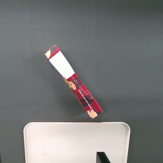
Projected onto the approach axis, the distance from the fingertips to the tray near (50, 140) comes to 15.2 in.
